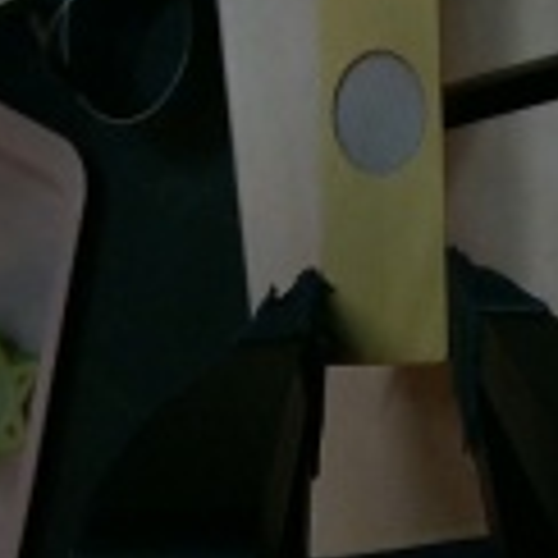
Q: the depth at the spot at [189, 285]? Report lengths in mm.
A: 293
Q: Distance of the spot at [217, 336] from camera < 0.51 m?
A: Yes.
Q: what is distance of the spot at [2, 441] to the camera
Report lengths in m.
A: 0.310
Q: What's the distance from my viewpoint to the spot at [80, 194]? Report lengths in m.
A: 0.299
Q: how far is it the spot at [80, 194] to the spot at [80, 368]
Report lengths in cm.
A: 5.4
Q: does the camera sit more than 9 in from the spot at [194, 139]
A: Yes.
